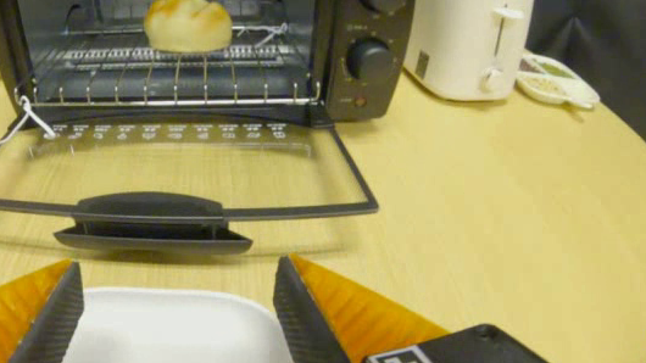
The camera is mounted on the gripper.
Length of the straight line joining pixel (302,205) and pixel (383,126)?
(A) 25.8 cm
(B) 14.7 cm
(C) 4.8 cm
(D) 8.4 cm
B
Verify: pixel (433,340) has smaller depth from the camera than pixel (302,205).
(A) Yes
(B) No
A
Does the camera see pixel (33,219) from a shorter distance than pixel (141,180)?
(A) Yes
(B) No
A
